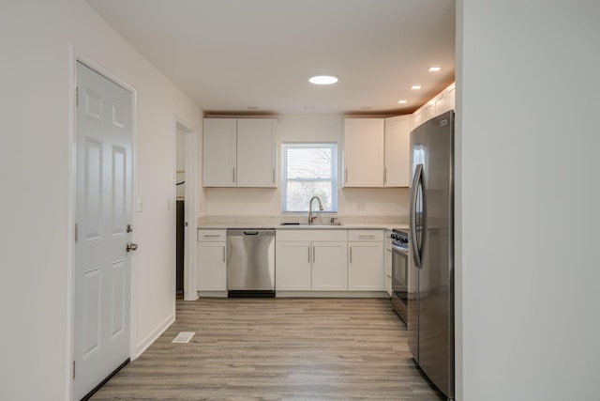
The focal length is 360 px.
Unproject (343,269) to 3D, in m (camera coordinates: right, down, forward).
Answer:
(0.56, 0.88, 4.68)

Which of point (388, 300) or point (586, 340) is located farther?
point (388, 300)

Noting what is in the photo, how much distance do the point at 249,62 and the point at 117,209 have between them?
65.0 inches

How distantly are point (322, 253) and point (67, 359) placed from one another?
10.3 feet

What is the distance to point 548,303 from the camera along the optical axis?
193 cm

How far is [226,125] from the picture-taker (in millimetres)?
4941

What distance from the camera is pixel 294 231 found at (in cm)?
469

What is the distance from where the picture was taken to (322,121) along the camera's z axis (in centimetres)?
528

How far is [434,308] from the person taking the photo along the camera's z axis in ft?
7.72

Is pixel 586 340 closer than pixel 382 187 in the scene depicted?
Yes

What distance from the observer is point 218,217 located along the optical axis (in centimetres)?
526

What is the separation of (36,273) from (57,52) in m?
1.15

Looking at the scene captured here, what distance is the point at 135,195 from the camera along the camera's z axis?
9.30 ft

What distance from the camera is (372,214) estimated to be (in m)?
5.29

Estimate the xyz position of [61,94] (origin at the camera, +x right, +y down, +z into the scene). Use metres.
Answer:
(-1.29, -0.57, 1.96)

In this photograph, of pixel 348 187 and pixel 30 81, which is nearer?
pixel 30 81

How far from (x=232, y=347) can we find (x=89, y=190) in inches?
68.6

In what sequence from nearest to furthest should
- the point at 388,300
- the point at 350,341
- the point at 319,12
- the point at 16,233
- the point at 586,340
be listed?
the point at 16,233
the point at 586,340
the point at 319,12
the point at 350,341
the point at 388,300

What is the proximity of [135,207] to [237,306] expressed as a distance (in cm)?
200

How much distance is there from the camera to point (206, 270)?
466 cm

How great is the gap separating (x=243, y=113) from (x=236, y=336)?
3065 millimetres

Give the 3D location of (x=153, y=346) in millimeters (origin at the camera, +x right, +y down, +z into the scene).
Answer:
(-1268, 1256, 3125)

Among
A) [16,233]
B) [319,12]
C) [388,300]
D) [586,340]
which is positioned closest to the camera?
[16,233]
